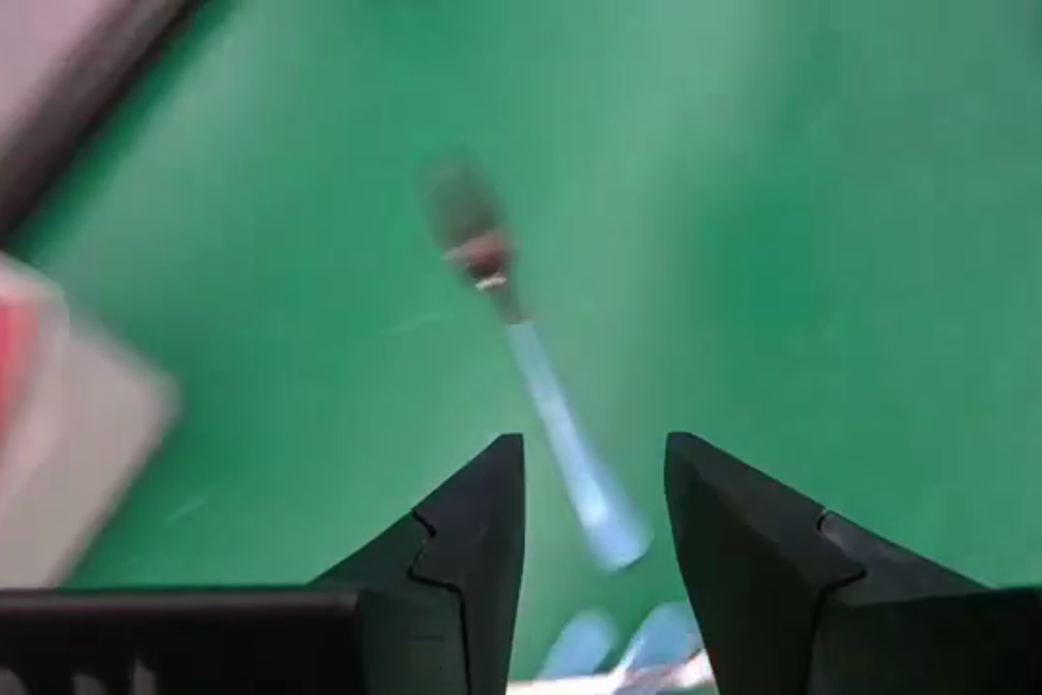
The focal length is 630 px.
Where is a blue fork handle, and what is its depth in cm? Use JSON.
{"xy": [616, 529], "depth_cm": 24.6}
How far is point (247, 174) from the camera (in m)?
0.337
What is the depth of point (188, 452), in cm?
27.9
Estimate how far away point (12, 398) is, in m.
0.287
